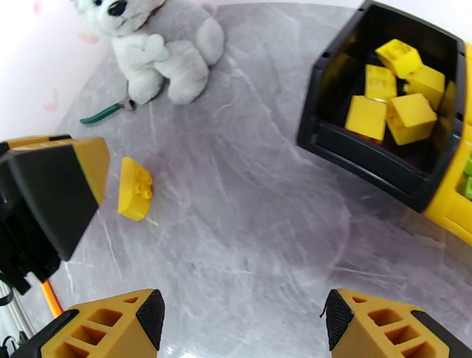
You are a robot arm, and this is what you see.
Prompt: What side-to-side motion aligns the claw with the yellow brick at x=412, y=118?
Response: 141 millimetres right, more or less.

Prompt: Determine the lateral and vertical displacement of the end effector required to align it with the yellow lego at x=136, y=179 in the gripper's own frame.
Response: The alignment correction needed for the yellow lego at x=136, y=179 in gripper coordinates is 110 millimetres left and 24 millimetres down.

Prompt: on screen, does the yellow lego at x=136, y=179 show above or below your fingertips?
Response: The yellow lego at x=136, y=179 appears above the fingertips in the picture.

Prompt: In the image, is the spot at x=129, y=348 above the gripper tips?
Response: No.

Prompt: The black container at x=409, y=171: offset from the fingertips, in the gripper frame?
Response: It's 115 millimetres right, 24 millimetres up and 74 millimetres forward in the gripper's frame.

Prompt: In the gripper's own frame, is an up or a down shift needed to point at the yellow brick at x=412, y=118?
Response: To aim directly at the yellow brick at x=412, y=118, the end effector must shift, in its own frame, up.

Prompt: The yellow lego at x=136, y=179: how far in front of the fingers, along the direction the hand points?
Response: 155 millimetres.

